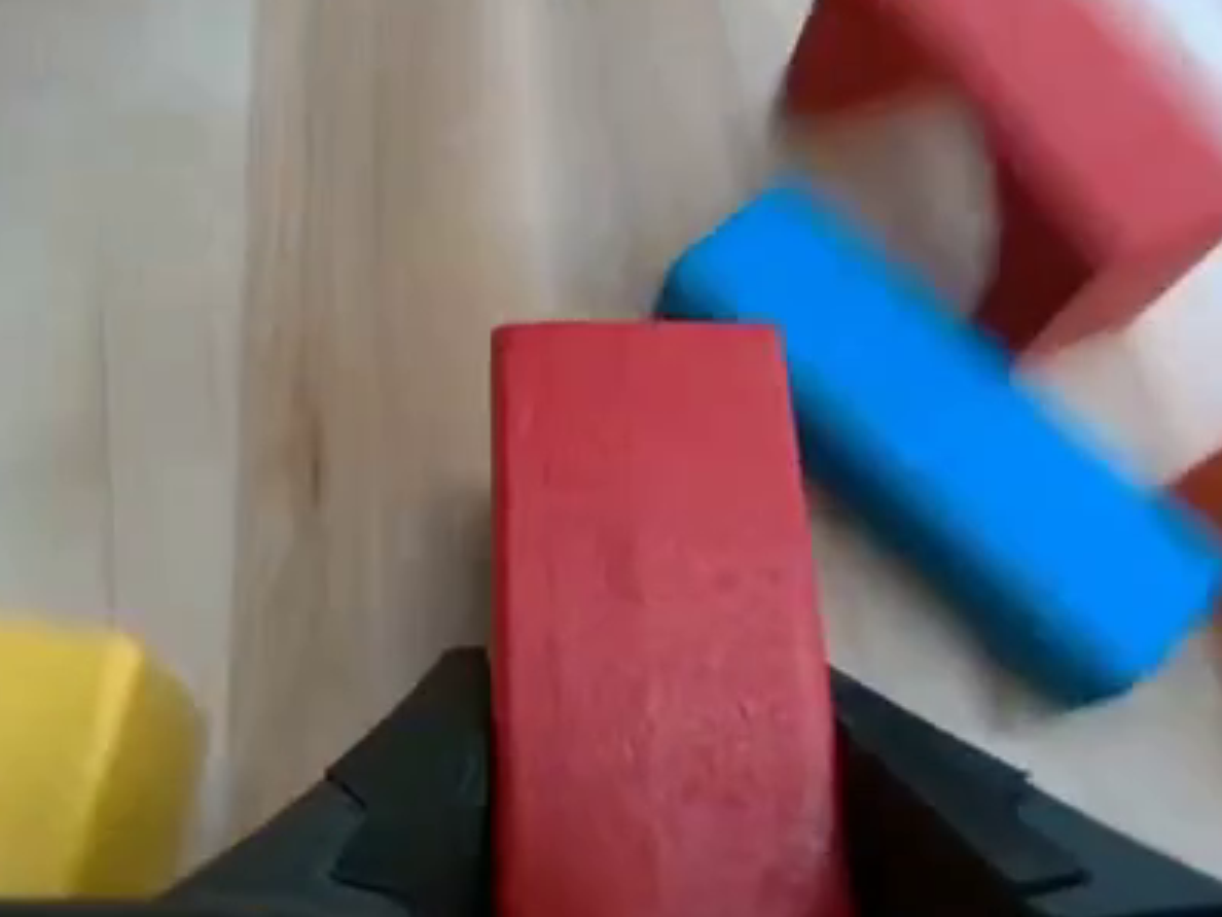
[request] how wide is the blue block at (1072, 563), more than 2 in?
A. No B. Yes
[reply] A
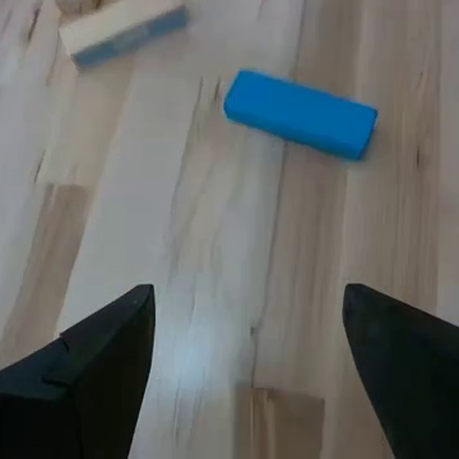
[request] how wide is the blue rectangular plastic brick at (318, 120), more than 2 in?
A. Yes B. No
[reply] B
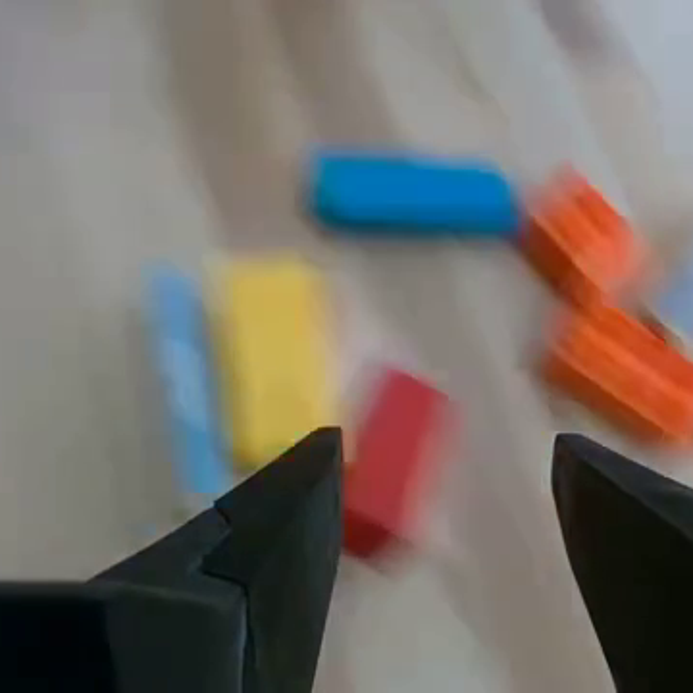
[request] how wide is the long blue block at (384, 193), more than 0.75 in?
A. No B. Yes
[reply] B
